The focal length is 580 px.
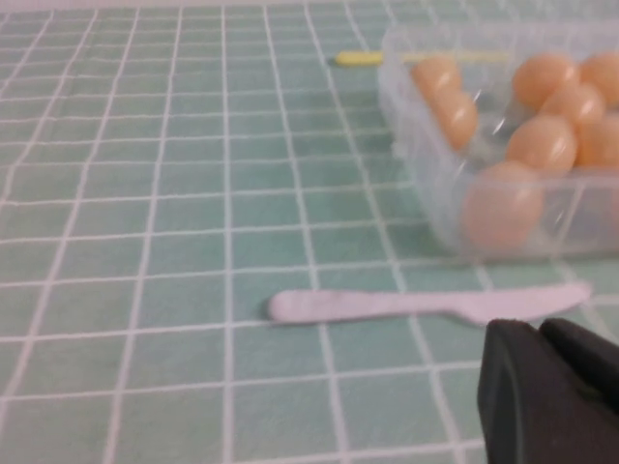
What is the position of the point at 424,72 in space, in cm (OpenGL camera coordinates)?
(8.7, 12.1, -42.4)

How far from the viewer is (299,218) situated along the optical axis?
0.37 metres

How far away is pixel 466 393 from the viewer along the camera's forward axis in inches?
10.65

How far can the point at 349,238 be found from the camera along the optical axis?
0.36m

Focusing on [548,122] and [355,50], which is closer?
[548,122]

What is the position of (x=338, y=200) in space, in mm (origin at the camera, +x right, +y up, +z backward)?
(23, 26, -389)

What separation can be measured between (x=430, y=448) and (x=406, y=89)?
219 millimetres

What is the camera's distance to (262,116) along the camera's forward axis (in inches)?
18.82

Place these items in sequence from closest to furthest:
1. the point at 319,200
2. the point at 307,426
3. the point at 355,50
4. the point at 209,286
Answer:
the point at 307,426
the point at 209,286
the point at 319,200
the point at 355,50

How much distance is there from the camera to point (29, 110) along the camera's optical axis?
0.47 metres

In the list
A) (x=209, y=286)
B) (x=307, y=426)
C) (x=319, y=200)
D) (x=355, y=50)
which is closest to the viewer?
(x=307, y=426)

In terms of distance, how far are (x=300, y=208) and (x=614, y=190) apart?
17.9cm

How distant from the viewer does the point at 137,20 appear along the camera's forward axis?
0.66 metres

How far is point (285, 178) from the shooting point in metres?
0.41

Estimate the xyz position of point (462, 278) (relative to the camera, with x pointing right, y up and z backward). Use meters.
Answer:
(0.090, -0.022, -0.332)

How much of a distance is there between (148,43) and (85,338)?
1.325ft

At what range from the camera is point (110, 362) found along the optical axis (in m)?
0.27

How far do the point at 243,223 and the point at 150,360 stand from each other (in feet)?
0.38

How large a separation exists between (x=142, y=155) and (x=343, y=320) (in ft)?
0.69

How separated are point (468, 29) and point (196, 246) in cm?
27.6

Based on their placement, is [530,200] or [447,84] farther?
[447,84]

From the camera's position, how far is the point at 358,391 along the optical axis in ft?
0.88

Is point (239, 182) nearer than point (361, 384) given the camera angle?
No
